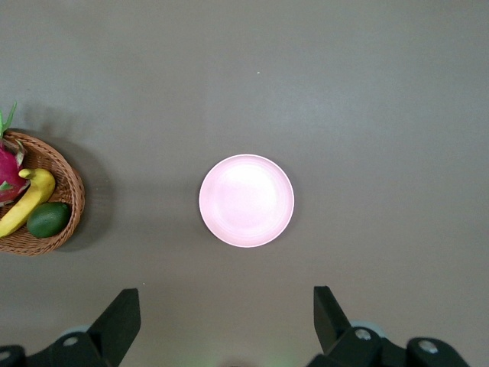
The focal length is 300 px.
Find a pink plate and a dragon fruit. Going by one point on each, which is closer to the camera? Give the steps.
Pink plate: pixel (247, 193), depth ~ 62.9 cm
Dragon fruit: pixel (12, 185), depth ~ 56.6 cm
Compare the depths: 56.6 < 62.9
Closer to the camera: dragon fruit
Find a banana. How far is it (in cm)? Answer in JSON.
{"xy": [40, 191], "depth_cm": 59.3}
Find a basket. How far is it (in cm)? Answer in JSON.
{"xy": [41, 156], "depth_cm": 60.8}
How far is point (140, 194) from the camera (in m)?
0.644
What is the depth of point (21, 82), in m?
0.616
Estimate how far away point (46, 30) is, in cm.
59.9
